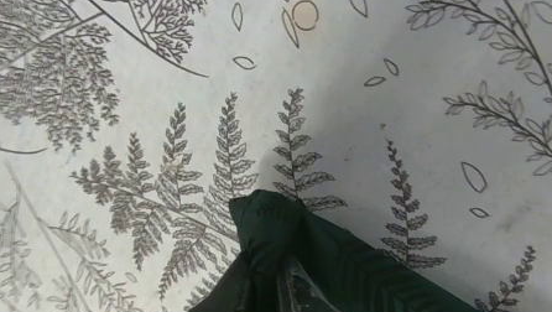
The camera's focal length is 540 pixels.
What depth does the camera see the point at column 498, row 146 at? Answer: It's 128 millimetres away.
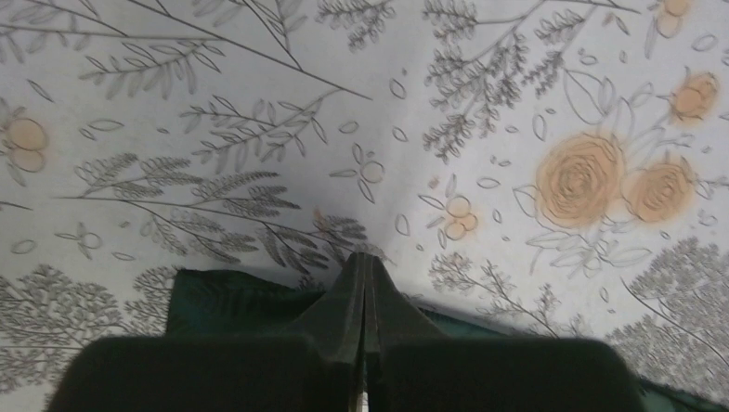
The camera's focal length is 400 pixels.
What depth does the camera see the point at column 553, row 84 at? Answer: It's 143 millimetres away.
